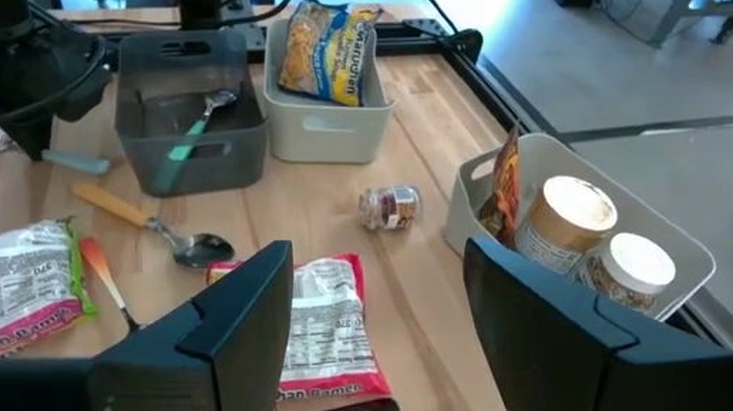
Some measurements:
Which way, left or right in the image, would the white-lidded jar at (626,269) be shoved if the small jar at (390,208) were pushed straight into it?
right
The white-lidded jar at (626,269) lands on which side, right or left, if the image is flipped top-to-bottom?
right
